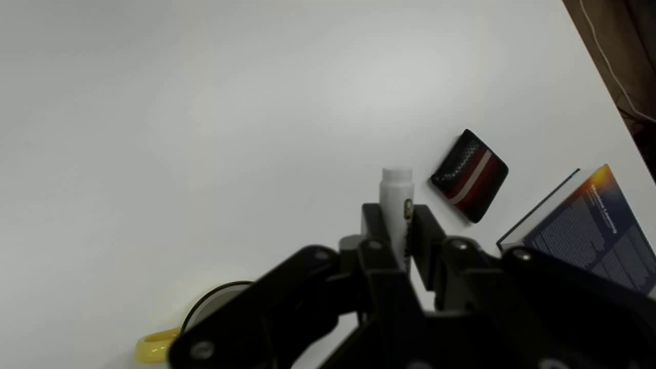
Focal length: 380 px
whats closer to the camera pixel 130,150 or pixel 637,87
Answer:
Pixel 130,150 is closest.
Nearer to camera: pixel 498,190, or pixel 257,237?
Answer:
pixel 257,237
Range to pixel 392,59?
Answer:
0.52 m or so.
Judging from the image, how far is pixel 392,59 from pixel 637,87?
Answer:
roughly 2.29 m
